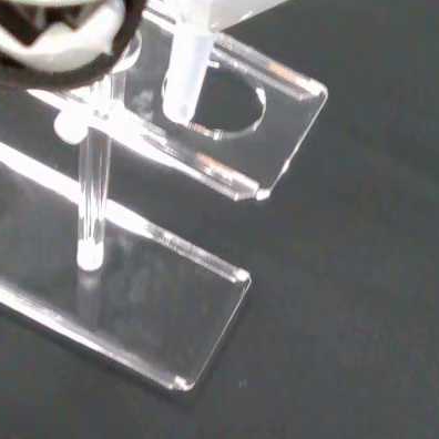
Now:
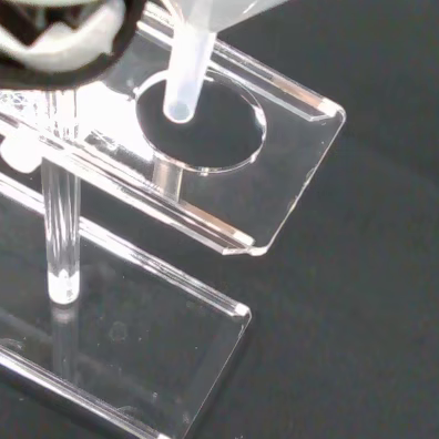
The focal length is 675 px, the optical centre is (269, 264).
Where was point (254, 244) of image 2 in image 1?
[260, 187]
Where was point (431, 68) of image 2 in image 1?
[403, 68]
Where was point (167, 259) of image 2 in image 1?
[178, 233]
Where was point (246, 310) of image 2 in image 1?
[246, 276]
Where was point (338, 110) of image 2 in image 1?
[322, 90]
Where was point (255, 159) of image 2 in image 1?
[256, 127]
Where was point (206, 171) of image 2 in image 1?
[219, 133]
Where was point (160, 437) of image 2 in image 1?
[176, 381]
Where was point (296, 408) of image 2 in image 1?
[291, 357]
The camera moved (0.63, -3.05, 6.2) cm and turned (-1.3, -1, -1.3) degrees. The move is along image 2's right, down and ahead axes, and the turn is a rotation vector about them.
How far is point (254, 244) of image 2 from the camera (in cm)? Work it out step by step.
In image 1: (260, 187)
Lens distortion: small
Without the rotation = (260, 187) rotated by (1.3, 1, 1.3) degrees = (274, 171)
Parallax in y = 171 - 244 = -73 px
Pixels from centre = 171 - 264 = -93 px
Depth = (focal length × move down - pixels from centre × move ahead) / parallax = (675 × (-3.05) - (-93) × 6.2) / (-73) = (-2058.75 - (-576.6)) / (-73) = -1482.15 / (-73) = 20.3 cm
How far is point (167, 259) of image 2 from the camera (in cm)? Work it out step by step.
In image 1: (178, 233)
Lens distortion: small
Without the rotation = (178, 233) rotated by (1.3, 1, 1.3) degrees = (191, 216)
Parallax in y = 216 - 259 = -43 px
Pixels from centre = 216 - 264 = -48 px
Depth = (focal length × move down - pixels from centre × move ahead) / parallax = (675 × (-3.05) - (-48) × 6.2) / (-43) = (-2058.75 - (-297.6)) / (-43) = -1761.15 / (-43) = 41.0 cm
